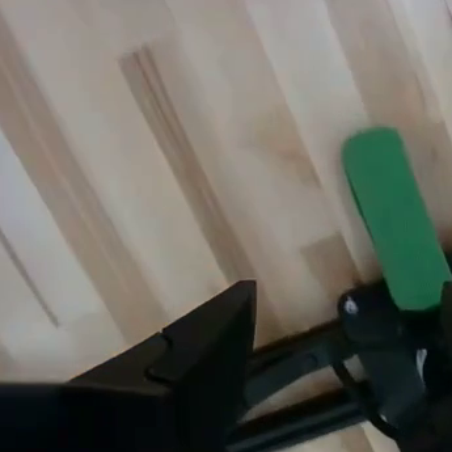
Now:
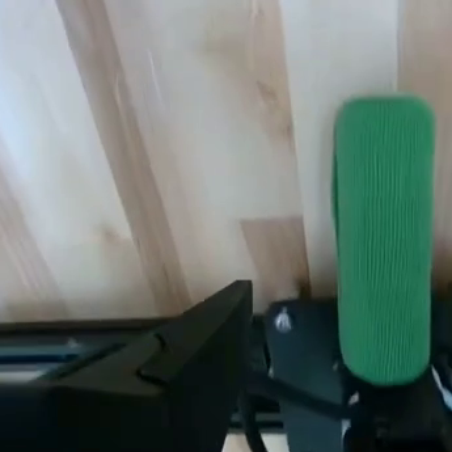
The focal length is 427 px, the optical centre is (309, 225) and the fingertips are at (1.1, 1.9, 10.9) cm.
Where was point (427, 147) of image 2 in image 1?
[402, 155]
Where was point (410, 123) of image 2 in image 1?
[386, 143]
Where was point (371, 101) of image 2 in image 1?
[358, 136]
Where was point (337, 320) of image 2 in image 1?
[387, 289]
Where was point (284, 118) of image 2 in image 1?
[309, 168]
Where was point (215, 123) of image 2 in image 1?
[266, 187]
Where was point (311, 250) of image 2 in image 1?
[353, 253]
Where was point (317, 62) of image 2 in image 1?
[317, 125]
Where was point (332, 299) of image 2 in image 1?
[379, 279]
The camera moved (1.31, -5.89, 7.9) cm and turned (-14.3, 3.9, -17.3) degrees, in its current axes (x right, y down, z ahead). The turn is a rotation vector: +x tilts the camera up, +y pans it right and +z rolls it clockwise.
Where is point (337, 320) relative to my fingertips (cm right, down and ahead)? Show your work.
Match in image 1: (387, 289)
Lens distortion: small
Corrected for the turn = (387, 289) rotated by (14.3, -3.9, 17.3) degrees = (351, 199)
Parallax in y = 199 − 320 = -121 px
Pixels from centre = 199 − 225 = -26 px
Depth = (focal length × move down − pixels from centre × move ahead) / parallax = (427 × (-5.89) − (-26) × 7.9) / (-121) = (-2515.03 − (-205.4)) / (-121) = -2309.63 / (-121) = 19.1 cm
Right of the camera = (x − centre x) × depth / focal length = (337 − 309) × 19.1 / 427 = 1.3 cm
Down from the camera = (y − centre y) × depth / focal length = (320 − 225) × 19.1 / 427 = 4.2 cm
From the fingertips = (right, down, depth) − fingertips = (1.3, 4.2, 19.1) − (1.1, 1.9, 10.9) = (0.2, 2.3, 8.2) cm
Between the fingers? no
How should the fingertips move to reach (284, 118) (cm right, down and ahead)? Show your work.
Match in image 1: (309, 168)
Lens distortion: small
Corrected for the turn = (309, 168) rotated by (14.3, -3.9, 17.3) degrees = (314, 53)
Parallax in y = 53 − 118 = -65 px
Pixels from centre = 53 − 225 = -172 px
Depth = (focal length × move down − pixels from centre × move ahead) / parallax = (427 × (-5.89) − (-172) × 7.9) / (-65) = (-2515.03 − (-1358.8)) / (-65) = -1156.23 / (-65) = 17.8 cm
Right of the camera = (x − centre x) × depth / focal length = (284 − 309) × 17.8 / 427 = -1.0 cm
Down from the camera = (y − centre y) × depth / focal length = (118 − 225) × 17.8 / 427 = -4.5 cm
From the fingertips = (right, down, depth) − fingertips = (-1.0, -4.5, 17.8) − (1.1, 1.9, 10.9) = (-2.1, -6.4, 6.9) cm
Between the fingers? no
